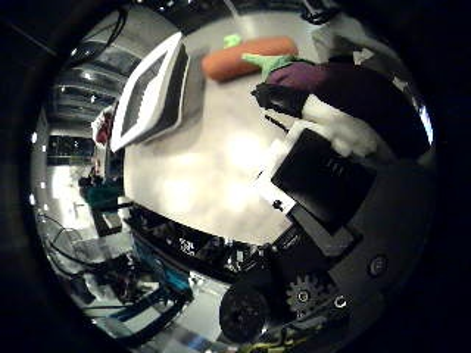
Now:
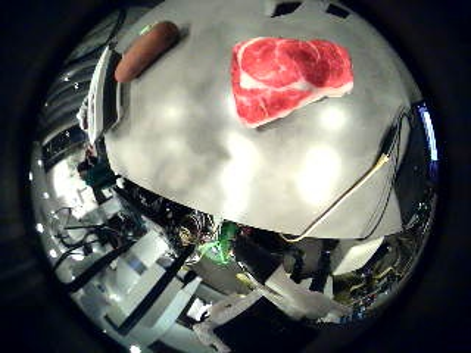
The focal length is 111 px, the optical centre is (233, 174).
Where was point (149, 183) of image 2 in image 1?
[216, 222]
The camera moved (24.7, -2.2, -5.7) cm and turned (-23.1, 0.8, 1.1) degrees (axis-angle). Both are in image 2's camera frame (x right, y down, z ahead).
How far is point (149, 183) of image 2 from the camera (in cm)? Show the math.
In image 1: (216, 222)
Lens distortion: too large to triangulate
Estimated depth ≈ 32.4 cm
